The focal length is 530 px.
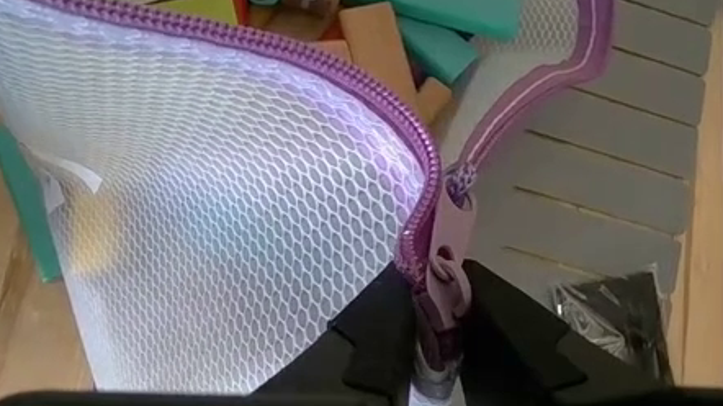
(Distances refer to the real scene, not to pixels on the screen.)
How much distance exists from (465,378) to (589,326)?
0.213m

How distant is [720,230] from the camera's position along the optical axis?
29.4 centimetres

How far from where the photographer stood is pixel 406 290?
89 mm

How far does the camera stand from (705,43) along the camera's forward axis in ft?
1.020

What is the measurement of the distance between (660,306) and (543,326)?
25.2 centimetres

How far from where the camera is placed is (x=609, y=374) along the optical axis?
61 millimetres

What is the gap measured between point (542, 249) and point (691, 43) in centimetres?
16.1

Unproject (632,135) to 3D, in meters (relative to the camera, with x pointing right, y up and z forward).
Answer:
(0.155, 0.039, 0.297)

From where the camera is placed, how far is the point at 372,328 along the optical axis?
7.4 cm

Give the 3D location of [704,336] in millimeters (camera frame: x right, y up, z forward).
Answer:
(187, -73, 283)

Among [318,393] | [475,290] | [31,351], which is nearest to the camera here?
[318,393]

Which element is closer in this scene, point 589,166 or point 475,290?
point 475,290

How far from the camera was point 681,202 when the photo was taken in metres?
0.294

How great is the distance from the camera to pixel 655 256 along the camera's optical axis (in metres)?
0.287

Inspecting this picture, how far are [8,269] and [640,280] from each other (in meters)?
0.318

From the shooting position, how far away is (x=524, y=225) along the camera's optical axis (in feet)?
0.927

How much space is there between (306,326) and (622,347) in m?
0.210

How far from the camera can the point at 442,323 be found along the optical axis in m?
0.091

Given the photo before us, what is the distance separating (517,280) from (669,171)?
0.370ft

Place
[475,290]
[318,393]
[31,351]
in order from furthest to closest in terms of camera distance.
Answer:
[31,351] → [475,290] → [318,393]

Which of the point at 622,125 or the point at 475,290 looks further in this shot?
the point at 622,125

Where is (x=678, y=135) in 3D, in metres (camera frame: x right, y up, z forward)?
(0.184, 0.039, 0.300)

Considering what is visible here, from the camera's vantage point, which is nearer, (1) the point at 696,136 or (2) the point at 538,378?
(2) the point at 538,378
